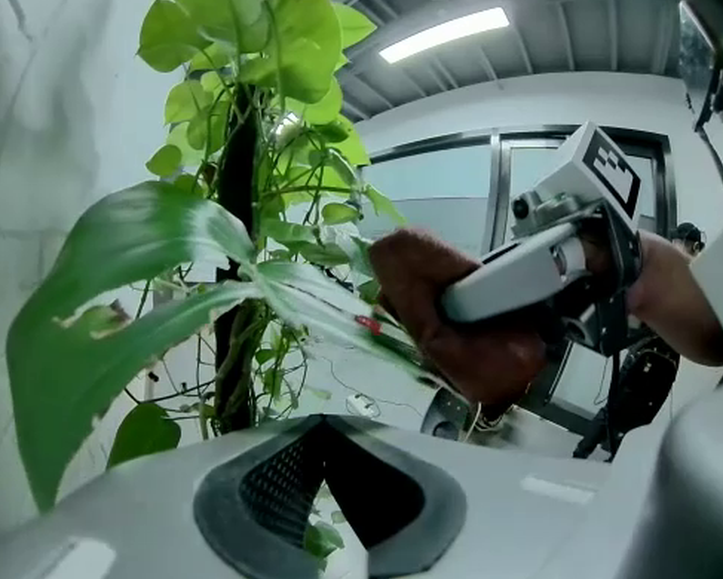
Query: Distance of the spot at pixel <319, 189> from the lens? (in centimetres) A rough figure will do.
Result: Roughly 42 cm.
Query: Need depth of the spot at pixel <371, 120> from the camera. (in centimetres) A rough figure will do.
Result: Approximately 321 cm.
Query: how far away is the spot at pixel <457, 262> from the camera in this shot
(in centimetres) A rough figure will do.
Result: It's about 14 cm away.
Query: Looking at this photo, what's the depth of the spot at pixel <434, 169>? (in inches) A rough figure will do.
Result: The spot at pixel <434, 169> sits about 103 in away.
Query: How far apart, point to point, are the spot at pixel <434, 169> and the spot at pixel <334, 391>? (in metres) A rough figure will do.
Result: Around 2.72 m, point to point.
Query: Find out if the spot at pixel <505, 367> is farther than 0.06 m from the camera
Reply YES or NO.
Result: YES
